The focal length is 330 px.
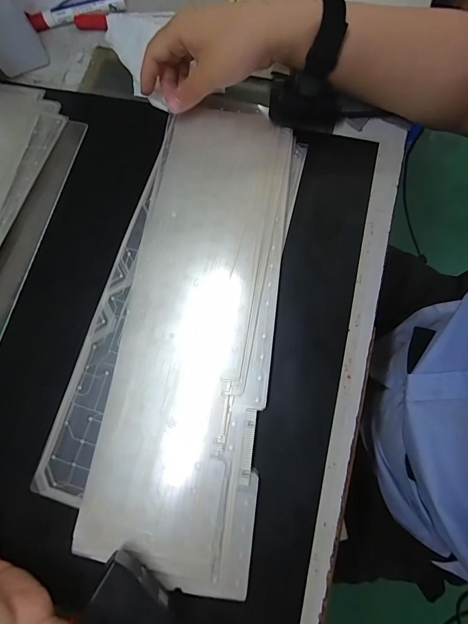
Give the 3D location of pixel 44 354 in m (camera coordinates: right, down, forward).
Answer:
(-0.312, 0.067, 0.575)

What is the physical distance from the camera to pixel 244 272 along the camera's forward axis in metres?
0.31

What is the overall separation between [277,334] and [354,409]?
0.10m

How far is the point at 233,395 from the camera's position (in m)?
0.29

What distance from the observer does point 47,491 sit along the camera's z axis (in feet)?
0.97

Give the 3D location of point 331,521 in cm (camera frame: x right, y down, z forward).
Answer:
(8.2, 17.3, 27.8)

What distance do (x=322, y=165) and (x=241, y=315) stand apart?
19.2cm

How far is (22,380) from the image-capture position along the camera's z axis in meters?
0.55

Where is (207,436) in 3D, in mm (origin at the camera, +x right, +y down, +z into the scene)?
(-21, 104, 286)

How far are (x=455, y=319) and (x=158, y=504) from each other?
33.1 cm

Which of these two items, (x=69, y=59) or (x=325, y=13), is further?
(x=69, y=59)

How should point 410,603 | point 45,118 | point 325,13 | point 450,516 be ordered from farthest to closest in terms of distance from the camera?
point 410,603, point 45,118, point 450,516, point 325,13

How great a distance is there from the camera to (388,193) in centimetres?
32.8

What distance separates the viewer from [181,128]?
35.0 centimetres

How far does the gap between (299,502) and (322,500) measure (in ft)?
0.07

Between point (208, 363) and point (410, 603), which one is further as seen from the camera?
point (410, 603)

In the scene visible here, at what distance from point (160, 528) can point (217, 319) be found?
173 mm

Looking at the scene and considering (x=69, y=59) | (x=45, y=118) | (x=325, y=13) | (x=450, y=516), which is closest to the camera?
(x=325, y=13)

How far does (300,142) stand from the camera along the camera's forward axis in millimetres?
345

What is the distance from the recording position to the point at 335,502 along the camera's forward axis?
0.914 feet

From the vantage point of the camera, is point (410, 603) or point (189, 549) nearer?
point (189, 549)

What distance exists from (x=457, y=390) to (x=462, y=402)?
0.01 m

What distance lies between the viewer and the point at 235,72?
0.977 feet
